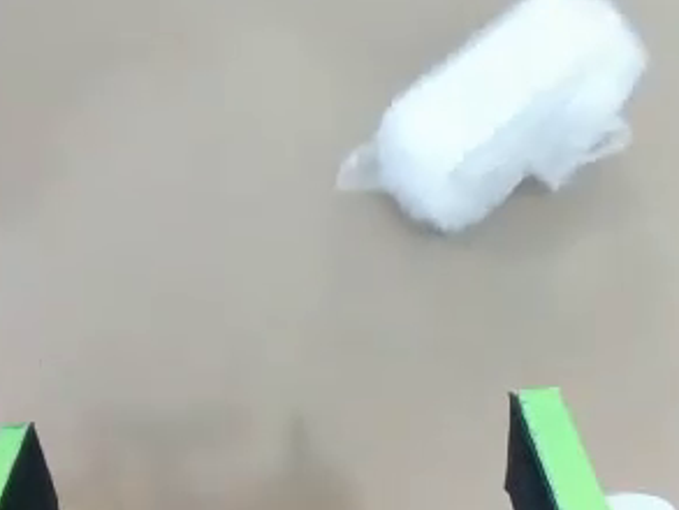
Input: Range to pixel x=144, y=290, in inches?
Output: 18.4
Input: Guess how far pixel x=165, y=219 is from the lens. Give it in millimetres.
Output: 478
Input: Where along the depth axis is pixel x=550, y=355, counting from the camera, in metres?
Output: 0.480
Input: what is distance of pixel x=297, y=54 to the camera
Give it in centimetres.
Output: 50.6
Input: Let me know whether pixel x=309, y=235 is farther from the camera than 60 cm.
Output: nope
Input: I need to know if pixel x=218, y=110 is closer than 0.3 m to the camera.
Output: nope
